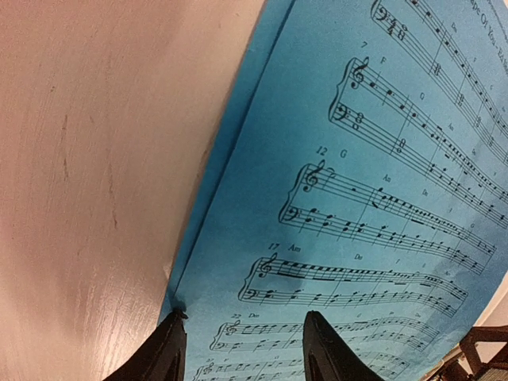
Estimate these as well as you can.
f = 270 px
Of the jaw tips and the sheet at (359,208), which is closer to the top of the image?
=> The sheet at (359,208).
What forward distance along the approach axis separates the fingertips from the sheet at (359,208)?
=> Approx. 0.8 in.
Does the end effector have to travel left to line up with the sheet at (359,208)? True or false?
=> False.
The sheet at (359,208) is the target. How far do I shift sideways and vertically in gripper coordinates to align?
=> Right: 1.7 in, up: 1.6 in.
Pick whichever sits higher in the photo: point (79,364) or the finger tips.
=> The finger tips.
